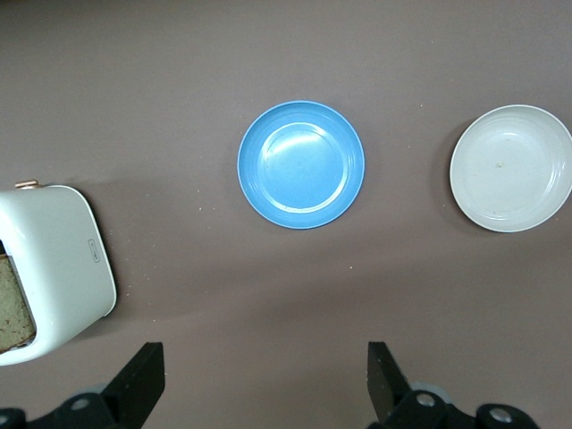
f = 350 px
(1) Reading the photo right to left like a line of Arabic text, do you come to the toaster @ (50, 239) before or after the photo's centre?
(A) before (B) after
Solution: B
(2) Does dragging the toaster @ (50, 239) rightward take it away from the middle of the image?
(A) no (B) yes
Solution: A
